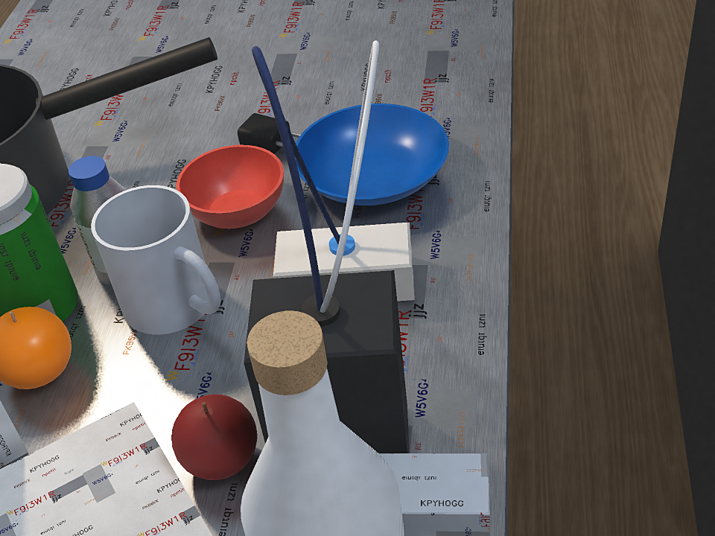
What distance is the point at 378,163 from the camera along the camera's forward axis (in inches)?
37.47

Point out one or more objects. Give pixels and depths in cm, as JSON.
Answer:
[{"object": "box", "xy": [442, 493], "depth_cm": 60.5}, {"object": "mug", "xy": [159, 268], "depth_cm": 77.3}]

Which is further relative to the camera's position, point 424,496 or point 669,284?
point 669,284

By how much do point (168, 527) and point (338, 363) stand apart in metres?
0.182

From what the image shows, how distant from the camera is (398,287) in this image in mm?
809

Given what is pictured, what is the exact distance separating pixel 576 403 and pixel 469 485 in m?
1.226

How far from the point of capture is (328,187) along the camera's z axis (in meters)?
0.927

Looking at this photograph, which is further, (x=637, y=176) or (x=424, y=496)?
(x=637, y=176)

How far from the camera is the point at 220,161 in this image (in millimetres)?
938

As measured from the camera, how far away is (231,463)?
2.238 feet

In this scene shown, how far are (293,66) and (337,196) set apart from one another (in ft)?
0.915

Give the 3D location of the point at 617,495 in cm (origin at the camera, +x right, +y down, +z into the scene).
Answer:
(42.9, 37.5, 164.1)

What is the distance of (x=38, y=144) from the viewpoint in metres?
0.915

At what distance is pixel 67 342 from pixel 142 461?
12.4 cm

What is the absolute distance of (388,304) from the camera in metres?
0.620

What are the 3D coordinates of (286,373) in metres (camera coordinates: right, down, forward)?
(-0.027, 0.041, 0.385)

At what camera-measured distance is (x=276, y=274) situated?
2.625 ft

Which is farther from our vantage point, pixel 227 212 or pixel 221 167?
pixel 221 167
